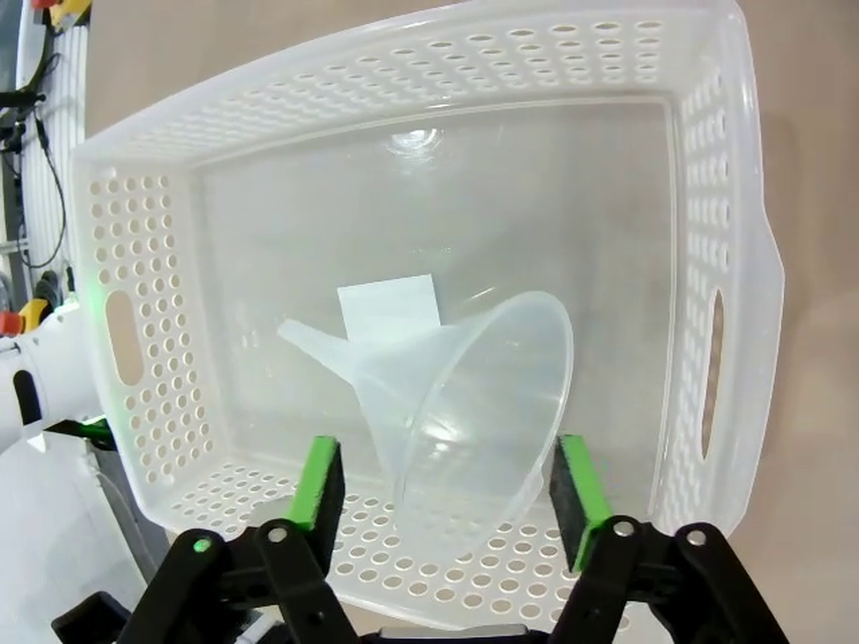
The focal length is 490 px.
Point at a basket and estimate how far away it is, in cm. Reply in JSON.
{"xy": [502, 148], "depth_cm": 18.9}
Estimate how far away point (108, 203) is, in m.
0.214
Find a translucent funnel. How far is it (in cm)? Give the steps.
Location: (463, 401)
Endpoints: (425, 334), (451, 553)
Size in the image = sqrt((451 - 425)^2 + (553 - 334)^2) = 221 px
True size ≈ 10.3 cm
Distance = focal length * true size / size in the image = 490 * 10.3 / 221 = 22.8 cm
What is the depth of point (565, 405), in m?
0.206
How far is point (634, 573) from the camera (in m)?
0.086
